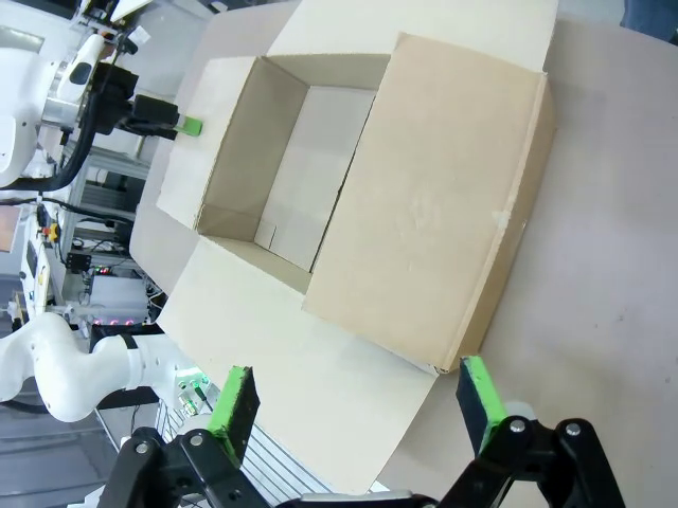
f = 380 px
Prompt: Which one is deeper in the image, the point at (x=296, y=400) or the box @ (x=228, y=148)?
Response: The box @ (x=228, y=148), it's more distant.

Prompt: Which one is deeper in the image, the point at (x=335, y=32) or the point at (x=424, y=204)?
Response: The point at (x=335, y=32), it's more distant.

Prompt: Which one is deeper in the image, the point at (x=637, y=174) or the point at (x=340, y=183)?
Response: The point at (x=340, y=183), it's more distant.

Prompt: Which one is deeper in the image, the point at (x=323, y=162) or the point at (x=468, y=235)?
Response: The point at (x=323, y=162), it's more distant.

